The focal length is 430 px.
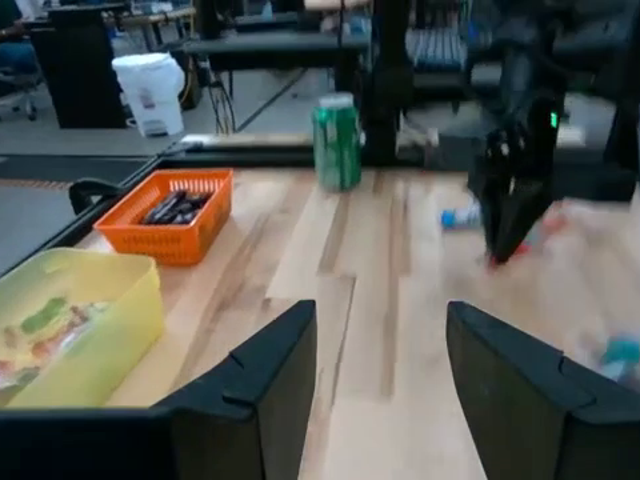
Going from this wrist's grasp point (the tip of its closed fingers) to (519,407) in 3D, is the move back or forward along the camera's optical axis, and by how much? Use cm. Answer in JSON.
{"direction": "back", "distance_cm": 4.0}

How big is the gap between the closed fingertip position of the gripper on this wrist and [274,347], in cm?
4.0

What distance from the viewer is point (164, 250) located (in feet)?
1.571

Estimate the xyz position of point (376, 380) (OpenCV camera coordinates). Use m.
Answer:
(0.044, 0.109, 0.332)

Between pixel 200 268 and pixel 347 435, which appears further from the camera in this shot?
pixel 200 268

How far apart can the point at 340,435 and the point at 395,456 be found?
0.040m

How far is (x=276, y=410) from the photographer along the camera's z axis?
0.065 meters

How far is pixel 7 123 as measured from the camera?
14.708 ft

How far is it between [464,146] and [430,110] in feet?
2.116

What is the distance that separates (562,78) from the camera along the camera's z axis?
0.325m

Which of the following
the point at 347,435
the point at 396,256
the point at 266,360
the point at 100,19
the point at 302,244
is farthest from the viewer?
the point at 100,19

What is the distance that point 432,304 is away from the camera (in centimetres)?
40.2

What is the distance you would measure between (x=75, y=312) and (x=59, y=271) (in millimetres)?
51

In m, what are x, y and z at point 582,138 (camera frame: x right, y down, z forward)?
(0.437, -0.171, 0.695)

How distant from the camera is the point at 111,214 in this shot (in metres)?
0.496

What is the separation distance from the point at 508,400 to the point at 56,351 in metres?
0.390

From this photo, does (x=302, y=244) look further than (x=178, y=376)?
Yes

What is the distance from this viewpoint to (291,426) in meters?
0.076

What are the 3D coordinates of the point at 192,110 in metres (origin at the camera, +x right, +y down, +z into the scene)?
(-1.147, -1.176, 3.978)

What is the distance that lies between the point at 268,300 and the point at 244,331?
0.148ft

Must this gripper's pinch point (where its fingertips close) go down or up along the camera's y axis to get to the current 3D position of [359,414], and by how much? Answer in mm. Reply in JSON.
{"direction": "down", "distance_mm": 105}

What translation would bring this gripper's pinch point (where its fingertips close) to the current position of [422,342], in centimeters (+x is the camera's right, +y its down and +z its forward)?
(7.1, 6.6, 25.3)

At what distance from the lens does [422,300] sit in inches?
16.04

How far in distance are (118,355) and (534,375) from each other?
349 mm

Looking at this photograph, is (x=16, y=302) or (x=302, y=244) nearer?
(x=16, y=302)

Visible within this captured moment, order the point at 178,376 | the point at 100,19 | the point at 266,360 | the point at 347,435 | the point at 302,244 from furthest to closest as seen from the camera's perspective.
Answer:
the point at 100,19
the point at 302,244
the point at 178,376
the point at 347,435
the point at 266,360

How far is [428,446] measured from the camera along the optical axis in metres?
0.282
